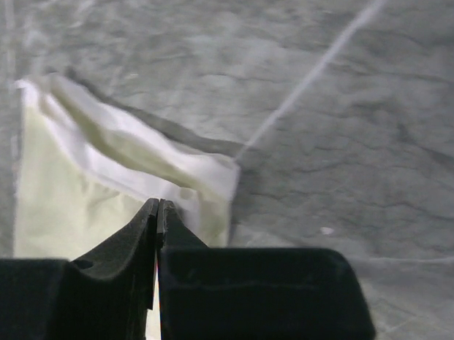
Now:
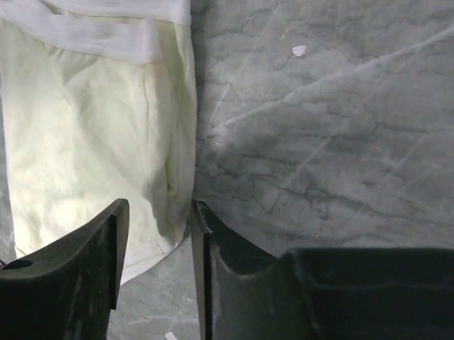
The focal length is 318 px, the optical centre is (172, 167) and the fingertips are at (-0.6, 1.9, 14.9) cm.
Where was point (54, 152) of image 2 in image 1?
[69, 235]
